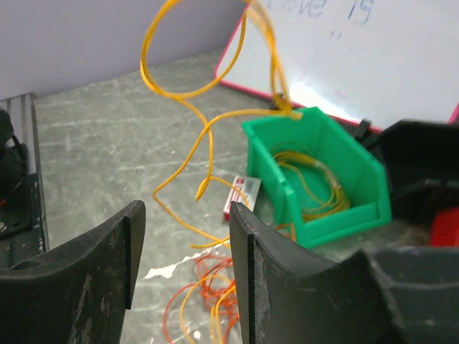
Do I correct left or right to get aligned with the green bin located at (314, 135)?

Pretty sure it's right.

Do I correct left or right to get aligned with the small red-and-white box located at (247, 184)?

Pretty sure it's right.

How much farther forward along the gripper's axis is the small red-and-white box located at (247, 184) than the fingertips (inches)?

7.3 in along the approach axis.

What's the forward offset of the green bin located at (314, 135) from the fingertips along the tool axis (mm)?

Approximately 252 mm.

